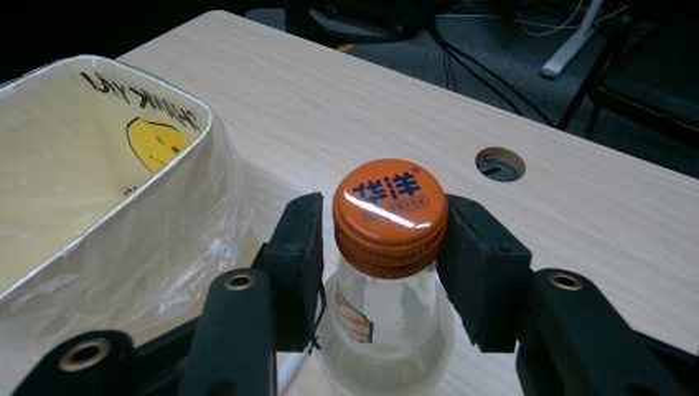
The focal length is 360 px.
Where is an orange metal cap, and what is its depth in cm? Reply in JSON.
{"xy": [389, 200], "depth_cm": 8.9}
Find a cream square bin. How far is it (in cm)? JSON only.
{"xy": [127, 210], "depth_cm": 17.1}
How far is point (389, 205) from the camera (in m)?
0.088
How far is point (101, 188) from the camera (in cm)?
31.0
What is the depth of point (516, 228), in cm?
31.6
